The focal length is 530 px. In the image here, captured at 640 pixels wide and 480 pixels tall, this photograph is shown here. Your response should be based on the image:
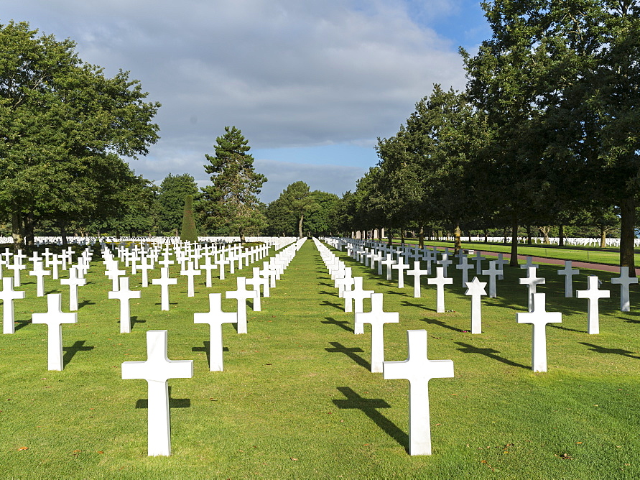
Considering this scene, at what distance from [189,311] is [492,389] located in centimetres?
815

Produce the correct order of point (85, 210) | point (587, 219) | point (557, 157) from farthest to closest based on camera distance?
point (587, 219) → point (85, 210) → point (557, 157)

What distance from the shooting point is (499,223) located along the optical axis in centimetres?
4893

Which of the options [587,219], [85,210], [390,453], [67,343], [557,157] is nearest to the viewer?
[390,453]

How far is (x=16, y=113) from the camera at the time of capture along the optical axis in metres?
29.4

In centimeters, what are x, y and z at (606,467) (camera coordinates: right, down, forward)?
(227, 180, 429)

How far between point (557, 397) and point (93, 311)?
10.5 m

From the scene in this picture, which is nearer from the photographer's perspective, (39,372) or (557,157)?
(39,372)

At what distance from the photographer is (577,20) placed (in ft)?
61.4

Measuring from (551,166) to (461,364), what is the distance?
455 inches

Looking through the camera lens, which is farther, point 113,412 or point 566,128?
point 566,128

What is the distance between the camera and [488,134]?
18675 millimetres

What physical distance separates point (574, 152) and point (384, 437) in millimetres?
14336

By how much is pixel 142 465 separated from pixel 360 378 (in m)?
3.25

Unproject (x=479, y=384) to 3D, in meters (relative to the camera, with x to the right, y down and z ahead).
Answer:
(1.95, 1.77, 6.60)

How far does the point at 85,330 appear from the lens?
10215mm

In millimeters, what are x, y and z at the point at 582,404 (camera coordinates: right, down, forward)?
(2837, 1780, 5838)

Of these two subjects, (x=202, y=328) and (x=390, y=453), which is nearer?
(x=390, y=453)

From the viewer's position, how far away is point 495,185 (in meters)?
19.1

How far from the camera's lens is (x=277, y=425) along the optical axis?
519 cm

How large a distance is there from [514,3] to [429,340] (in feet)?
52.1

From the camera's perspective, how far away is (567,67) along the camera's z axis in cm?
1670

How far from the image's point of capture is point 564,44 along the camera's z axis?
18312 millimetres
